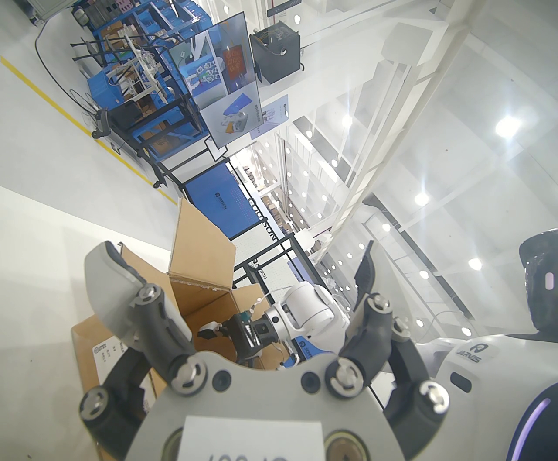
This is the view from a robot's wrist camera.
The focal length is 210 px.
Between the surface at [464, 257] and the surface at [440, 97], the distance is 11.2 ft.
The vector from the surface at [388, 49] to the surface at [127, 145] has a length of 14.7 ft.
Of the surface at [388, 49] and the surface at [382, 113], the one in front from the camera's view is the surface at [388, 49].
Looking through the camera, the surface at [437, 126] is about 12.7 ft away.
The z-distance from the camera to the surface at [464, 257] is 14.5 ft.
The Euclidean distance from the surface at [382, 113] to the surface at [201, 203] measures 13.3 ft.
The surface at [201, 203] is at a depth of 12.6 ft.
